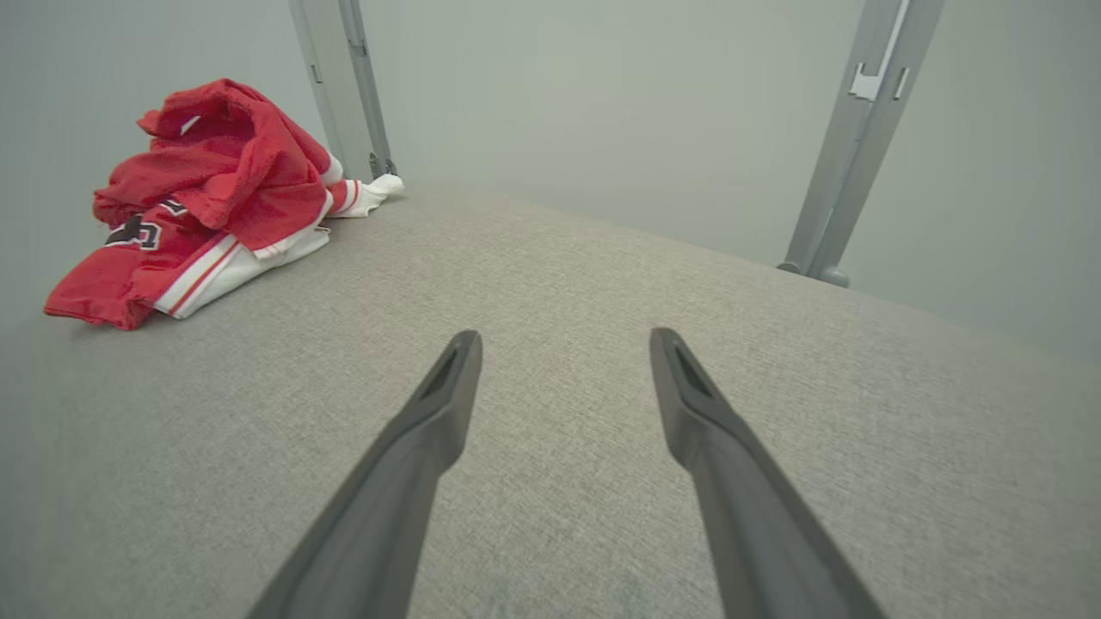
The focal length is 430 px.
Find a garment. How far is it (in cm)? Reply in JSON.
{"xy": [207, 198], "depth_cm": 32.3}
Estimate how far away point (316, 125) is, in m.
0.964
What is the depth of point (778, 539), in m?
0.060
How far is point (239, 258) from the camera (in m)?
0.342
